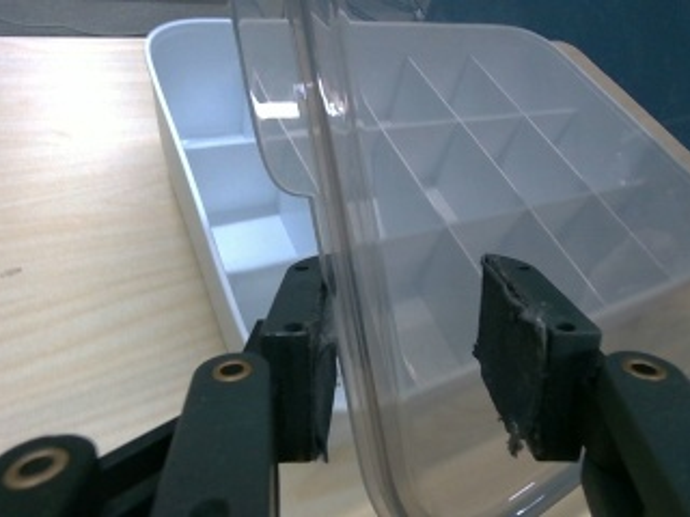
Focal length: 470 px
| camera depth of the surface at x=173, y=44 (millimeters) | 259 |
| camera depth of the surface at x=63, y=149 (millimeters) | 292 |
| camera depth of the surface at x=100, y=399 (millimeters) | 216 |
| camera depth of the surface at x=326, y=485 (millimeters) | 215 |
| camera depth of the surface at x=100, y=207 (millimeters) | 274 |
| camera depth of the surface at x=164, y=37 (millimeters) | 255 |
